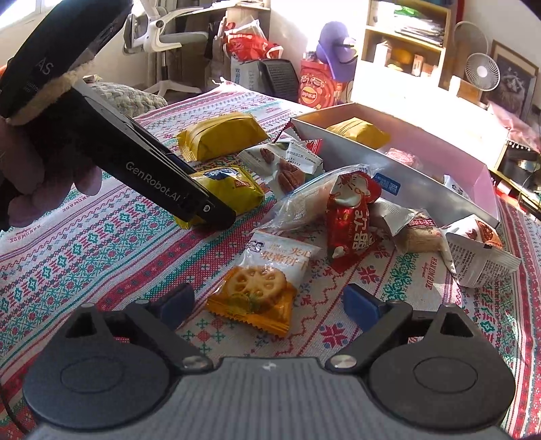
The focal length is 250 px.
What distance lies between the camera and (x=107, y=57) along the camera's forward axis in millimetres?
1386

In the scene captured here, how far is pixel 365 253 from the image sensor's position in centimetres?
18.1

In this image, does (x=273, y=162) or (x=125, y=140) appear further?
(x=273, y=162)

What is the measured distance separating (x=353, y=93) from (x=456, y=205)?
1101 mm

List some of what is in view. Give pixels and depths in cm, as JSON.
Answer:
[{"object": "box", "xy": [479, 182], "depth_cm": 27.2}]

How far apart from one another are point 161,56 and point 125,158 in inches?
75.09

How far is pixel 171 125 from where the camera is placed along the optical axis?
1.160 feet

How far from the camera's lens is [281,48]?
128.2cm

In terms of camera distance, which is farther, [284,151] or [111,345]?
[284,151]

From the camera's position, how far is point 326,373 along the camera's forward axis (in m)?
0.052

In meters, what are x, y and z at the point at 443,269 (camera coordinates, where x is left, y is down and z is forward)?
(-0.150, 0.033, 0.176)

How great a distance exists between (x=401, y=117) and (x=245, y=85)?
37.36 inches

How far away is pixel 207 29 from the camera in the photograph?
1.312 metres

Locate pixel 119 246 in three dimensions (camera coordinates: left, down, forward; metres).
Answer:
(0.118, 0.013, 0.174)

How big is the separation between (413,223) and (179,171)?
0.177 meters

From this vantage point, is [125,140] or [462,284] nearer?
[125,140]

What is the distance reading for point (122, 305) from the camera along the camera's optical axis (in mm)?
138

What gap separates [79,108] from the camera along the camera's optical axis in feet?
0.248
